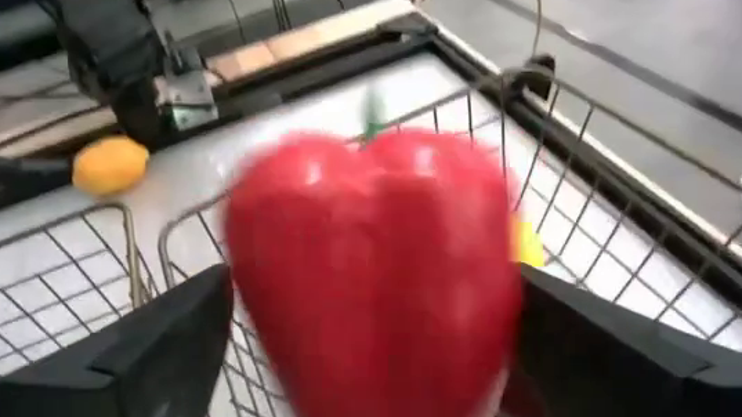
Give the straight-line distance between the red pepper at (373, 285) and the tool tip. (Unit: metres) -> 0.020 metres
